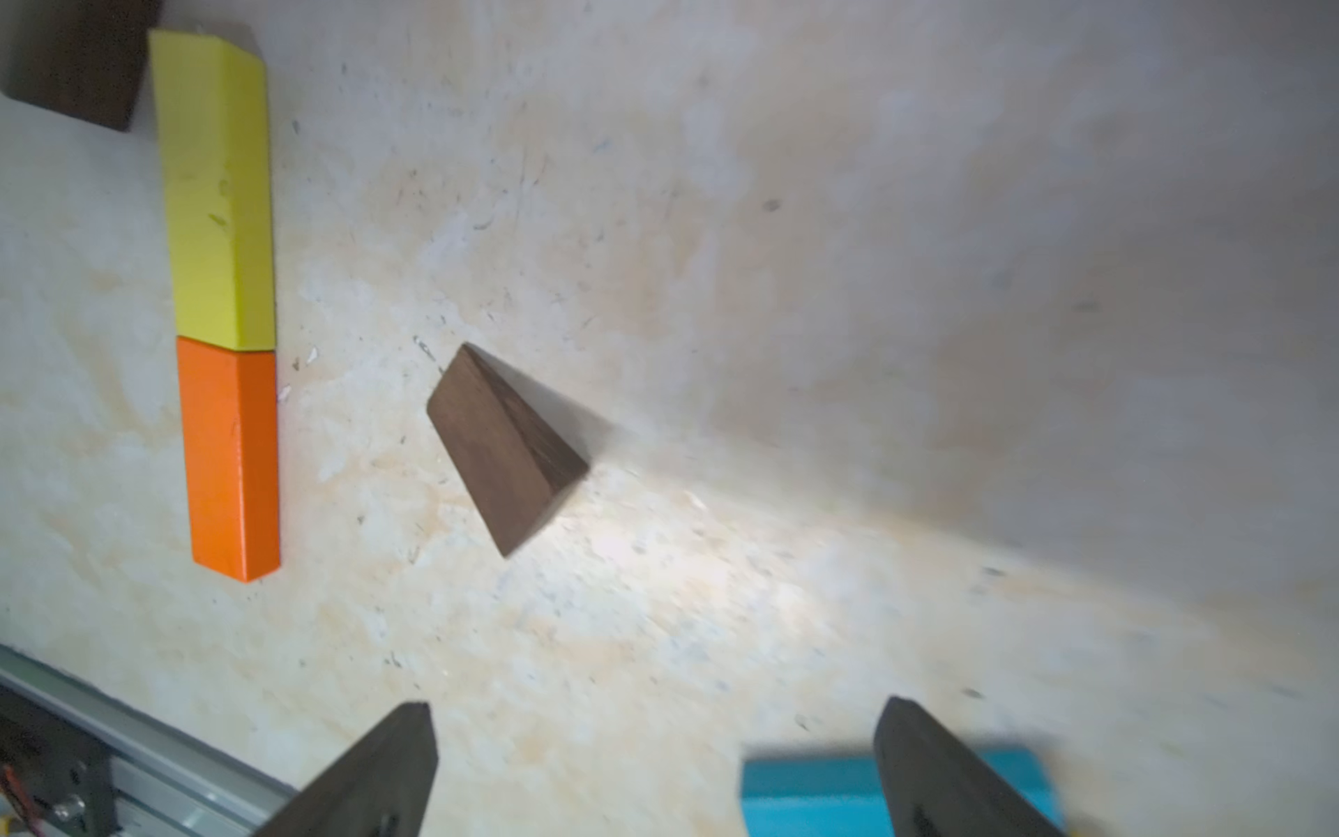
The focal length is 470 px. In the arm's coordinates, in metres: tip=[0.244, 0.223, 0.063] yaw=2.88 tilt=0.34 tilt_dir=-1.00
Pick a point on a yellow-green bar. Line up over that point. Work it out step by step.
Yellow-green bar: pixel (206, 74)
Going straight down, the gripper lands at: (710, 567)
Offset right in the image ~ -0.154 m
Offset up in the image ~ 0.139 m
Image right, in the arm's axes = (cos(yaw), sin(yaw)) = (cos(2.88), sin(2.88)) = (-0.966, 0.259)
Image up, in the arm's axes = (-sin(yaw), cos(yaw)) = (-0.259, -0.966)
Move = offset right * image right + offset up * image up = -0.154 * (-0.966, 0.259) + 0.139 * (-0.259, -0.966) = (0.113, -0.174) m
New position = tip + move = (0.244, 0.223) + (0.113, -0.174) = (0.357, 0.049) m
Distance to move = sqrt(0.113**2 + (-0.174)**2) = 0.207 m
Lined up to begin with (within 0.02 m)? 0.207 >= 0.02, so no
